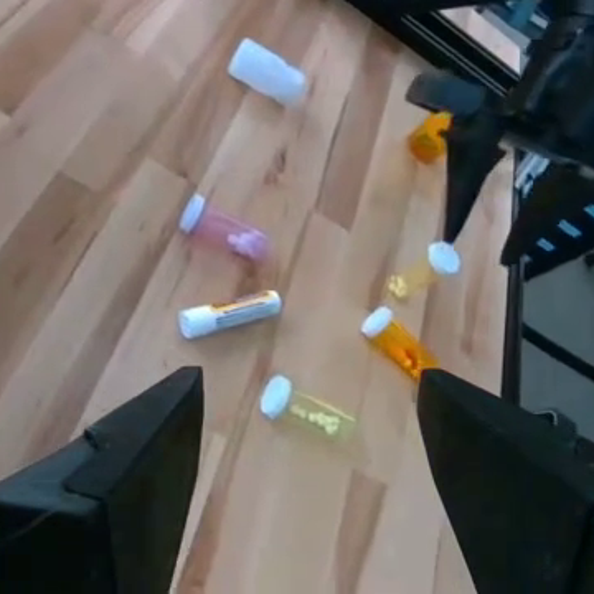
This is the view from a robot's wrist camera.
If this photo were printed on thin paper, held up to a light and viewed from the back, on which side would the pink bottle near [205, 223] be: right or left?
right
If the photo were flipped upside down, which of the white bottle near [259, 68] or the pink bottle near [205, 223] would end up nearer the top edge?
the pink bottle
